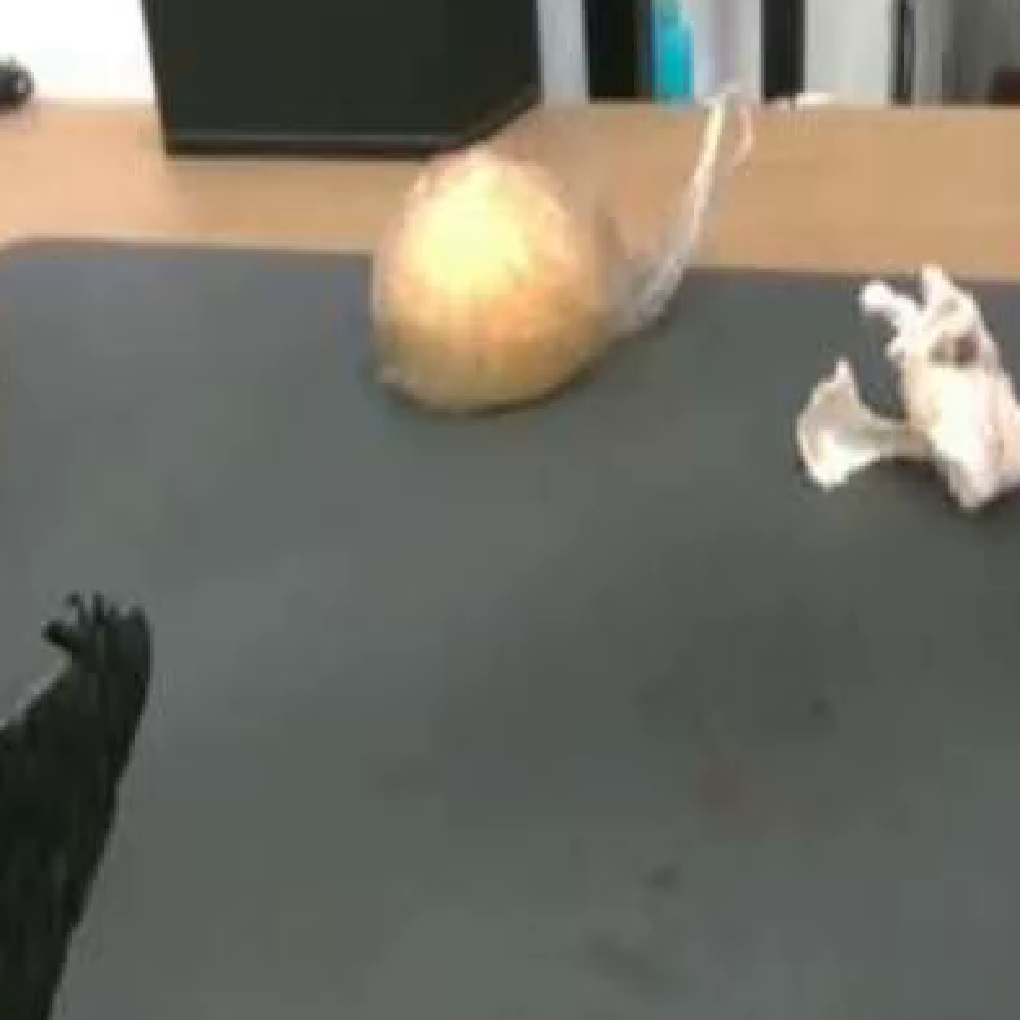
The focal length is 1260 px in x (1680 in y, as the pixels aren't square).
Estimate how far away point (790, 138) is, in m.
0.67
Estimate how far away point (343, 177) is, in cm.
69.0
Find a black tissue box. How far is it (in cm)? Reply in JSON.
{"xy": [306, 34], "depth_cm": 70.1}
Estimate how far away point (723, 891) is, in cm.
25.6
